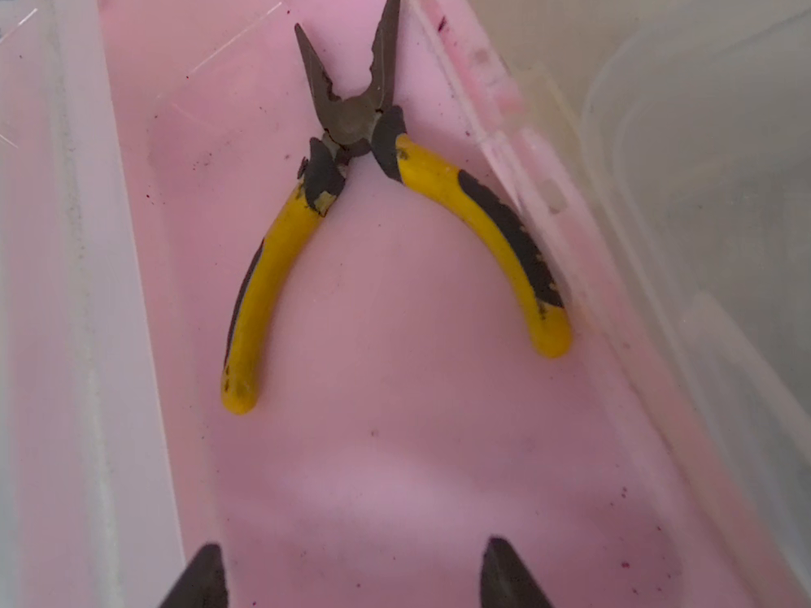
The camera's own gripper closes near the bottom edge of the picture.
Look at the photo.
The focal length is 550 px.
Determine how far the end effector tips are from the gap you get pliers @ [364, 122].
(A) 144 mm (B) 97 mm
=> A
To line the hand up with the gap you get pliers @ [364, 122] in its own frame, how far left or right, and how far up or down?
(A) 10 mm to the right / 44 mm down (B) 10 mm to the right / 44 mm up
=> B
